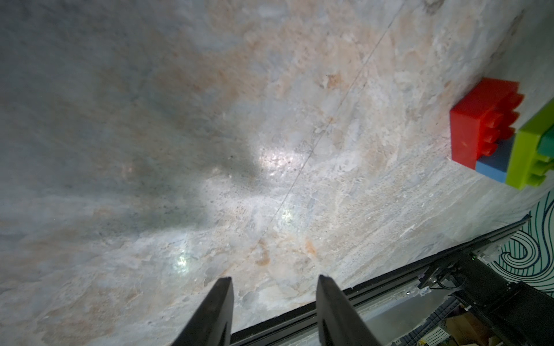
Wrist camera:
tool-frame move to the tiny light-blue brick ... right: 16.1cm; up: 3.0cm; forward: 6.8cm
